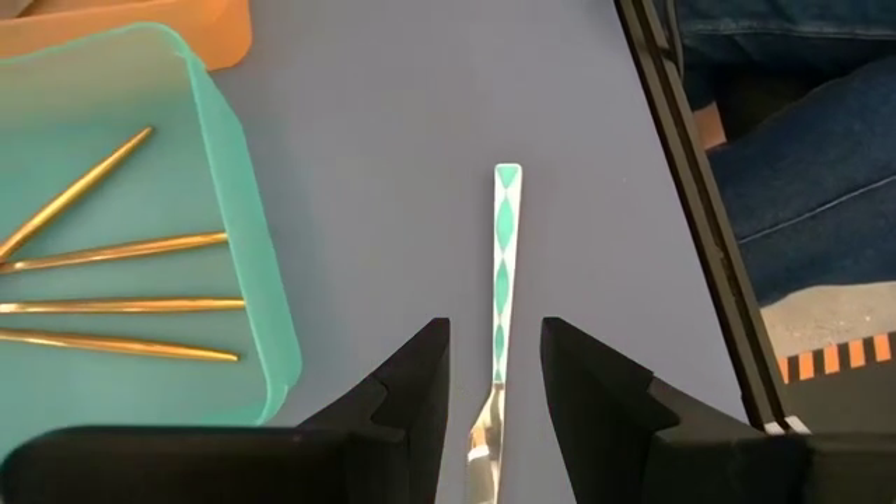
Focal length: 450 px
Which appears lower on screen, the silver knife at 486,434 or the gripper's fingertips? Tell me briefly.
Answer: In the camera image, the silver knife at 486,434 appears lower than the gripper's fingertips.
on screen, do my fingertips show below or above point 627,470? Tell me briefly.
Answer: In the photo, the fingertips are above point 627,470.
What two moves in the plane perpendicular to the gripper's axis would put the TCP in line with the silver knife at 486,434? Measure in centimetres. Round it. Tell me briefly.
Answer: Move 1 cm to the right and 11 cm down.
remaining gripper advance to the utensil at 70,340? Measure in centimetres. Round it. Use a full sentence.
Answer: The gripper's remaining advance to be level with the utensil at 70,340 is 11 cm.
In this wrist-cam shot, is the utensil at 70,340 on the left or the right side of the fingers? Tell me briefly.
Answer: The utensil at 70,340 is positioned to the gripper's left.
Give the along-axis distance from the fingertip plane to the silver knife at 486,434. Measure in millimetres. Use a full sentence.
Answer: The gripper's remaining advance to be level with the silver knife at 486,434 is 93 mm.
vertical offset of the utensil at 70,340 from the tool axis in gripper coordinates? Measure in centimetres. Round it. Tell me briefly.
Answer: Shift 7 cm down.
